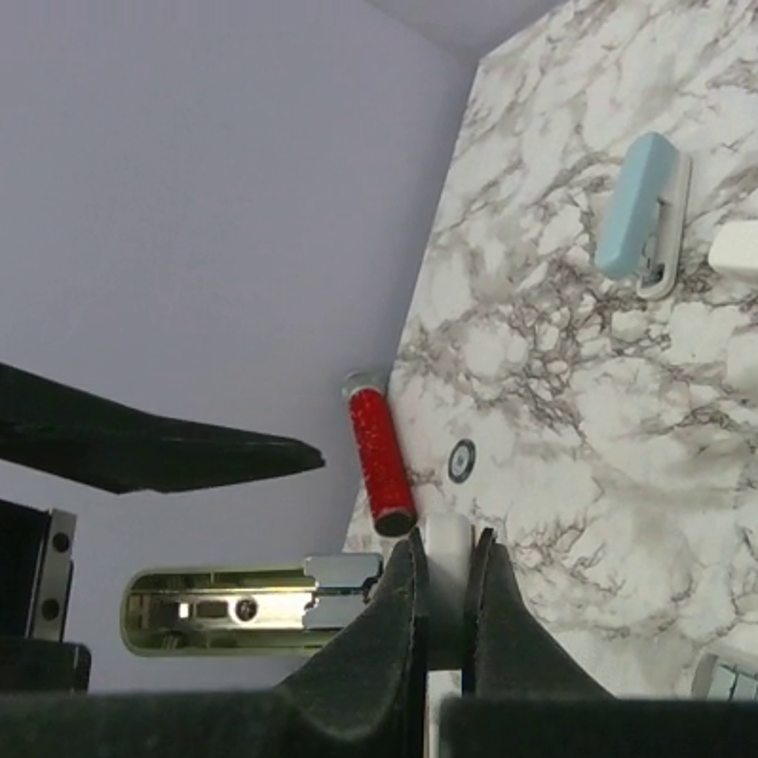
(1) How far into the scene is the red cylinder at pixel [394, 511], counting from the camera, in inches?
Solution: 27.0 inches
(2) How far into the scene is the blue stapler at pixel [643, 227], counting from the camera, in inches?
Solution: 18.4 inches
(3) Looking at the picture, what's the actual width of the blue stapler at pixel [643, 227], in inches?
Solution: 2.0 inches
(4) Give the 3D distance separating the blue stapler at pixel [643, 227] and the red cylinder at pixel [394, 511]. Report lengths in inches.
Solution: 13.6 inches
